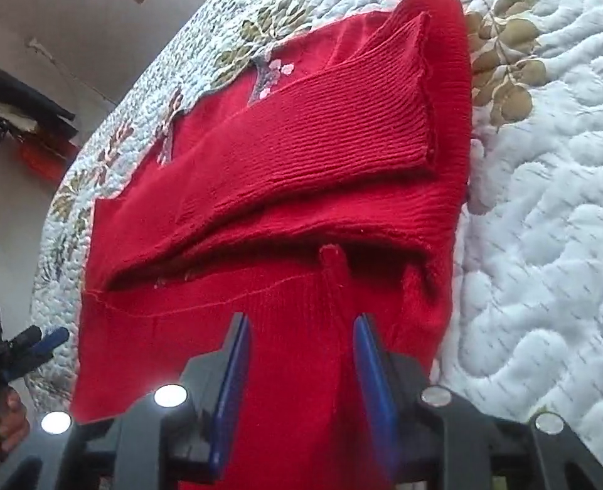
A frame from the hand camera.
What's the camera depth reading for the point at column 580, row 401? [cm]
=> It's 8.7 centimetres away.
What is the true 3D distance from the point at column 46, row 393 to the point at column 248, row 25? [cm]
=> Looks like 59.3 centimetres.
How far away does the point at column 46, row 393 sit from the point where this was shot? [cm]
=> Estimated at 47.2 centimetres.
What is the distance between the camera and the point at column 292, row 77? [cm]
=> Roughly 26.3 centimetres.
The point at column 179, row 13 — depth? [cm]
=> Somewhere near 201.0 centimetres.
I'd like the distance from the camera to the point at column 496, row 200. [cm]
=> That's 13.4 centimetres.
